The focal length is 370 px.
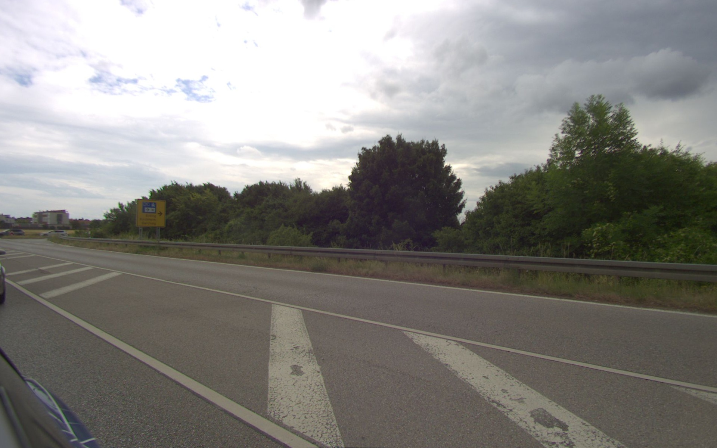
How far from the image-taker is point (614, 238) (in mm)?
9388

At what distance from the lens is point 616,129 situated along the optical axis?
1094 cm

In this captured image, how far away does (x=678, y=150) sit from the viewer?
1159cm

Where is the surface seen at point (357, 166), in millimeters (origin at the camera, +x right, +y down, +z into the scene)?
(285, -3772, 25726)

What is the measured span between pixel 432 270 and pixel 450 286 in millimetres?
1323

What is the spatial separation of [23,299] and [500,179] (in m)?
14.4

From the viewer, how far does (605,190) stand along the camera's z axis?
1001 cm

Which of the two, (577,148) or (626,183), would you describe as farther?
(577,148)

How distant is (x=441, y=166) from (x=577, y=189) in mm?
13507

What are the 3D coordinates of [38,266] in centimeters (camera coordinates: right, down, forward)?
(-1322, 178, 1565)

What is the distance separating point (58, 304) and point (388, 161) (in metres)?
20.3

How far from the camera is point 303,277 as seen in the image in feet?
36.2

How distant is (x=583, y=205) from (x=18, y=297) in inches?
566

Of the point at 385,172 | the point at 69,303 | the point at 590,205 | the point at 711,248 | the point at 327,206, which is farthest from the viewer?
the point at 327,206

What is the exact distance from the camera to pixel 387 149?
23849mm

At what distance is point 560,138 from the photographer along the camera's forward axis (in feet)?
37.0

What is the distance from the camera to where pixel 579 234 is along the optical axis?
12229 mm

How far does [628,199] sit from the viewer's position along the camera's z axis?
10.1 metres

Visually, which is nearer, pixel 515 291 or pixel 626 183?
pixel 515 291

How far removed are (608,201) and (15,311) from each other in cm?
1523

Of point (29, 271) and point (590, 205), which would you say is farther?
point (29, 271)

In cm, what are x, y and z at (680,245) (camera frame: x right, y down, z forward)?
(792, 54, 900)

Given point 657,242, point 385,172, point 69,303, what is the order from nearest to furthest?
point 69,303 → point 657,242 → point 385,172
